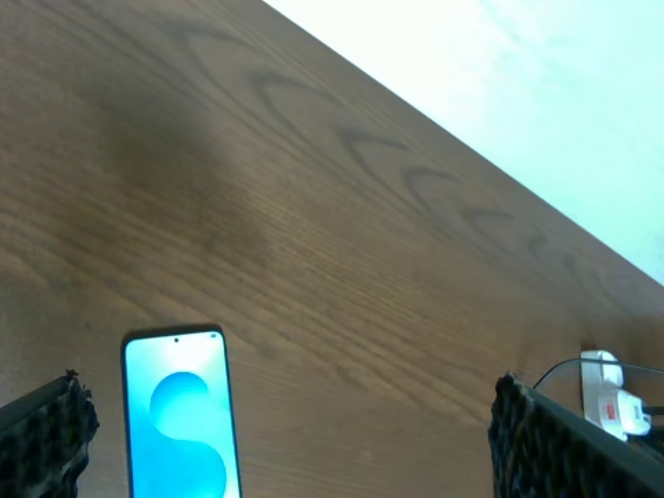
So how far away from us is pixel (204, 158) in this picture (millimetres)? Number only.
377
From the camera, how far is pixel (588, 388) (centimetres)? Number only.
62.1
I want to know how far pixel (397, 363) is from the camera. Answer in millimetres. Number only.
447
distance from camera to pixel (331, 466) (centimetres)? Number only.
37.4
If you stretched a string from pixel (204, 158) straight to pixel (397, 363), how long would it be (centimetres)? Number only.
26.6
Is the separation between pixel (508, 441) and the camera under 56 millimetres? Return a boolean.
false
